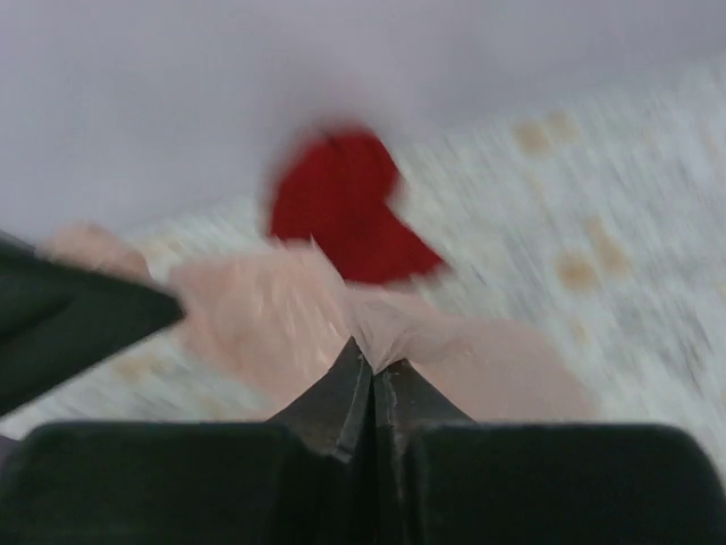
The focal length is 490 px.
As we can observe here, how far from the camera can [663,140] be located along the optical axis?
561 millimetres

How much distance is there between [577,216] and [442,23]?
268 millimetres

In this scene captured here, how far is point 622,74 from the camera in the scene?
2.040 feet

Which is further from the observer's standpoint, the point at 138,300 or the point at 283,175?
the point at 283,175

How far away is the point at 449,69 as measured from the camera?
0.61 m

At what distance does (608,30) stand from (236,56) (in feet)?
1.44

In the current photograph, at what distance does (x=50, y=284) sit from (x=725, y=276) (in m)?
0.55

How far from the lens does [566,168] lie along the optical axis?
593mm

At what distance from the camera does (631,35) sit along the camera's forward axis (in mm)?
577

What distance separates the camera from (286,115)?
0.65 metres

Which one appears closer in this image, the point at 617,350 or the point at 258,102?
the point at 617,350

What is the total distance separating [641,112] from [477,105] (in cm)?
20.2

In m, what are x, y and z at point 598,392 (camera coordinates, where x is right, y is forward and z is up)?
(0.226, 0.462, -0.115)

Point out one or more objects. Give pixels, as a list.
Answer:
- film (277, 312)

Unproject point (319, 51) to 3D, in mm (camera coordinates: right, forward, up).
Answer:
(-51, 579, 259)

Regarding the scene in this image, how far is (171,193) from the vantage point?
776 millimetres

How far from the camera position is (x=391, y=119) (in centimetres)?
67.0

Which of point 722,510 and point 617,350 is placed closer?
point 722,510
